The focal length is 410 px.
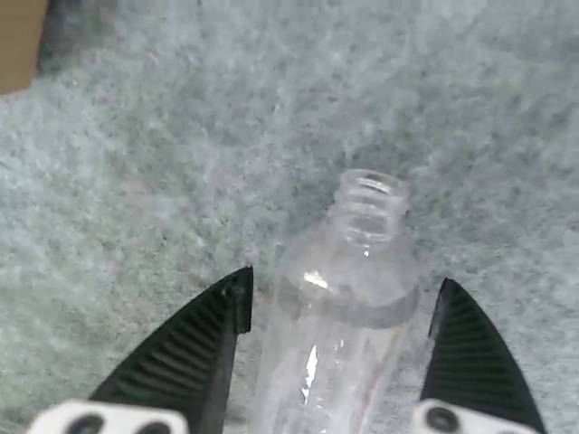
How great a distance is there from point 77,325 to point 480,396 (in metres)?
0.142

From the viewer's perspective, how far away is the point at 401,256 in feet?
0.453

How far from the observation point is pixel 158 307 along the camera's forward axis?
152 mm

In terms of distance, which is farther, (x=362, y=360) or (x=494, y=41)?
(x=362, y=360)

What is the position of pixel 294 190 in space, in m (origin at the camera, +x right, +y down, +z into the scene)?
(-0.001, -0.009, 0.130)

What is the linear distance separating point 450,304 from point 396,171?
1.65 inches

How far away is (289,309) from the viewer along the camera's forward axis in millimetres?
144

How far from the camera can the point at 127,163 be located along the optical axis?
5.04 inches

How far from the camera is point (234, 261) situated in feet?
0.466

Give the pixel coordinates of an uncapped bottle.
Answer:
(348, 270)

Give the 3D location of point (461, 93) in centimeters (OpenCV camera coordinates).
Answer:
(4.6, -3.5, 11.4)

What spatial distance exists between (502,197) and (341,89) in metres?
0.061

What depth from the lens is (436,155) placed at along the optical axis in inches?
4.82

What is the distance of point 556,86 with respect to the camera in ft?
0.369

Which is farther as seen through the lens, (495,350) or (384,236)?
(384,236)

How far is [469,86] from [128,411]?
0.371 feet

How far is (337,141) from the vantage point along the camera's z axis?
0.122 m
